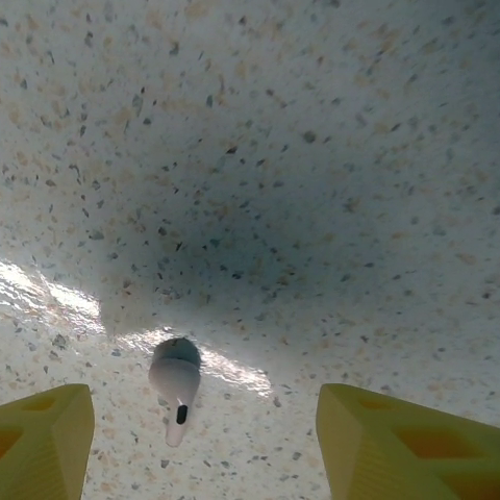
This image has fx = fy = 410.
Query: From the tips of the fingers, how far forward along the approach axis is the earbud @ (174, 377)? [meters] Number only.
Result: 0.028
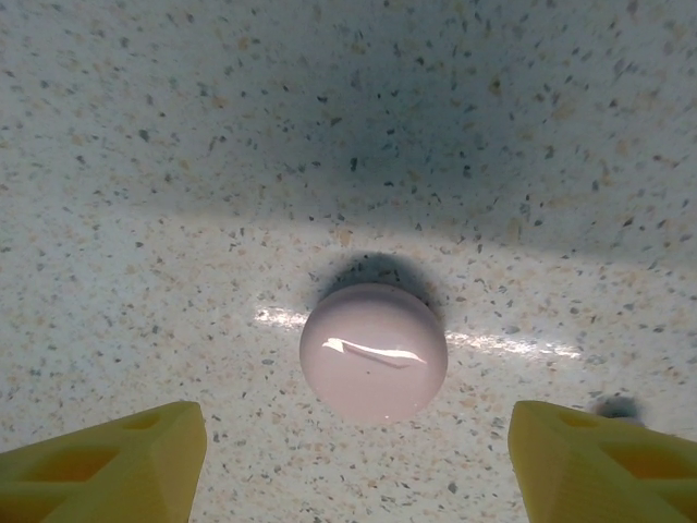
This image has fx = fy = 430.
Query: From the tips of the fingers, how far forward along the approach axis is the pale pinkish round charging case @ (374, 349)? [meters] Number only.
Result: 0.042
